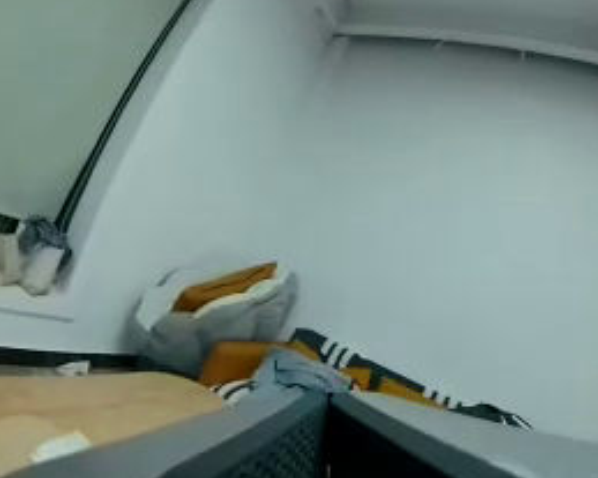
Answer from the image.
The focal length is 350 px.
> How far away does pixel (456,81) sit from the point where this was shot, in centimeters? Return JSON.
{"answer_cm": 192.3}
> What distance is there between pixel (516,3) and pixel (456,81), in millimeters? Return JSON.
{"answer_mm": 599}
